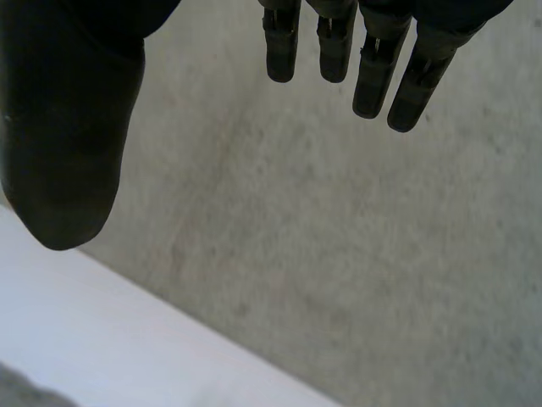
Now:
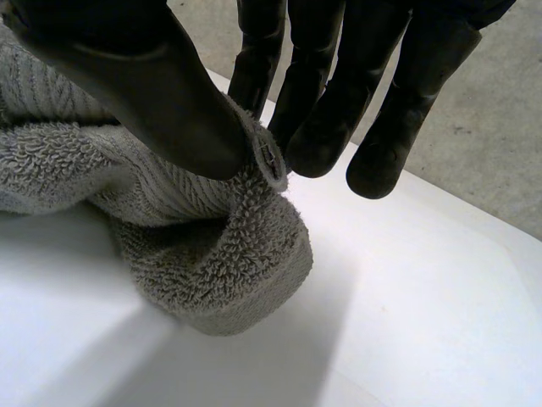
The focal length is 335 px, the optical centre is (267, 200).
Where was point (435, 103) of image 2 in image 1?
[315, 320]
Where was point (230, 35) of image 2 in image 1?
[135, 241]
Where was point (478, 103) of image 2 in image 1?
[348, 322]
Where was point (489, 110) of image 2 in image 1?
[357, 328]
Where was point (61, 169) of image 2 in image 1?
out of view
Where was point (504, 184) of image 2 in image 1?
[377, 393]
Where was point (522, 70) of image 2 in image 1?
[376, 299]
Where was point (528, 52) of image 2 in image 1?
[377, 286]
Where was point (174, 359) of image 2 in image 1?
out of view
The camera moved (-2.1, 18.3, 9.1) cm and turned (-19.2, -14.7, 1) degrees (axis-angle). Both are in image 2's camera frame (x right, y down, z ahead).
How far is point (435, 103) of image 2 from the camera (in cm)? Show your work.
Match in image 1: (315, 320)
Lens distortion: small
With the camera's turn undone = (315, 320) rotated by (19.2, 14.7, -1) degrees = (404, 205)
Disparity in y = 205 - 103 = 102 px
Pixels from centre = 205 - 200 = 5 px
Depth = (focal length * move down - pixels from centre * move ahead) / disparity = (335 * 18.3 - 5 * 9.1) / 102 = (6130.5 - 45.5) / 102 = 6085 / 102 = 59.7 cm
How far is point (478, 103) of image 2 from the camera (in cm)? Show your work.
Match in image 1: (348, 322)
Lens distortion: small
With the camera's turn undone = (348, 322) rotated by (19.2, 14.7, -1) degrees = (440, 208)
Disparity in y = 208 - 103 = 105 px
Pixels from centre = 208 - 200 = 8 px
Depth = (focal length * move down - pixels from centre * move ahead) / disparity = (335 * 18.3 - 8 * 9.1) / 105 = (6130.5 - 72.8) / 105 = 6057.7 / 105 = 57.7 cm
